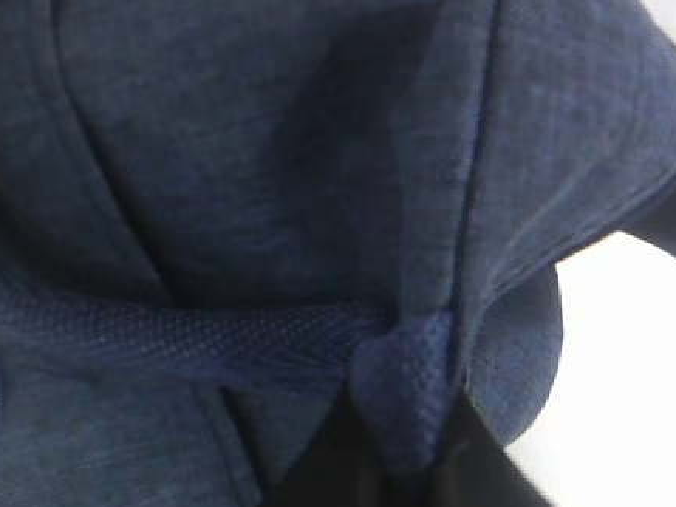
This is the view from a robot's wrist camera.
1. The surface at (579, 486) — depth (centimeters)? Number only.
33.8
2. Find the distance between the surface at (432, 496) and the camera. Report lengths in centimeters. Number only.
8.4
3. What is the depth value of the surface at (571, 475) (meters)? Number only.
0.337
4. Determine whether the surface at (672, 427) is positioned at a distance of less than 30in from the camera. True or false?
true
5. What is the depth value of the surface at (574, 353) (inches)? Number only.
13.4
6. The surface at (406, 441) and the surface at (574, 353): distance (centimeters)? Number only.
26.9
